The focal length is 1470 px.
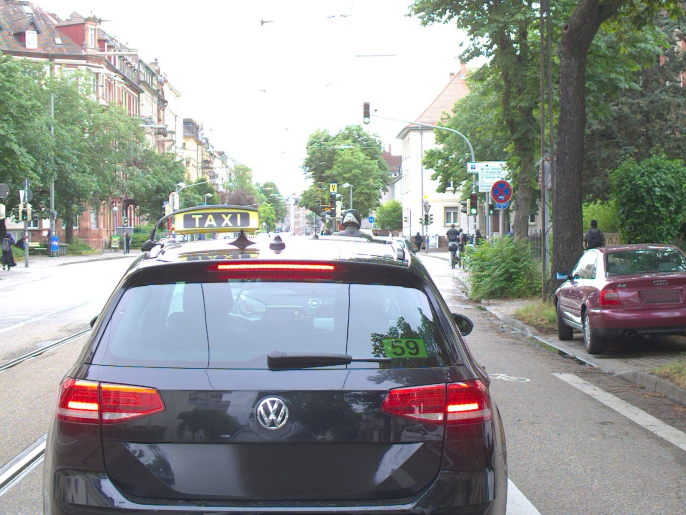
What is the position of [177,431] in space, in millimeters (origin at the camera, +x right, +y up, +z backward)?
(-562, -586, -4978)

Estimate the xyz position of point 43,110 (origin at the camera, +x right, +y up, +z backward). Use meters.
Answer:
(-16.04, 7.80, -78.58)

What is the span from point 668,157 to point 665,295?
1920 centimetres

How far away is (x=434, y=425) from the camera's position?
5.08m

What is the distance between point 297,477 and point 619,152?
34.8m

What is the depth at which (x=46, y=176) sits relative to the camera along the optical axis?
256ft

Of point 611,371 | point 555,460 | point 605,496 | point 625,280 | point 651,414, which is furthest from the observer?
point 625,280

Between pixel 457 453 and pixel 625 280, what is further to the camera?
pixel 625 280

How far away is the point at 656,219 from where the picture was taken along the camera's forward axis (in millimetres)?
36488

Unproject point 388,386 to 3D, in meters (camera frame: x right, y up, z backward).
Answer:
(0.16, -0.43, -4.98)

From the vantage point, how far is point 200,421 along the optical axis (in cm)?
496

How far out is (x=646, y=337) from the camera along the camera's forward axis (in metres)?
19.2

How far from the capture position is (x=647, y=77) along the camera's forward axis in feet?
132

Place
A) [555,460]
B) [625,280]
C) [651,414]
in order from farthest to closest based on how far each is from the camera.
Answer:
[625,280], [651,414], [555,460]

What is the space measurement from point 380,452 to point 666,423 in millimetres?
7769

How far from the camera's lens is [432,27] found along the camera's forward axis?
38005 mm

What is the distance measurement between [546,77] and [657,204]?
552cm

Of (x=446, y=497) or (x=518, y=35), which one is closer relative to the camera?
(x=446, y=497)

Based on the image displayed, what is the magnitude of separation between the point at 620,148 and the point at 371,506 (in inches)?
1383

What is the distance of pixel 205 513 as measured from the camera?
16.0 feet

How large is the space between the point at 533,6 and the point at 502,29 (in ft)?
2.82

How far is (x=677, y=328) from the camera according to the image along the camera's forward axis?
736 inches
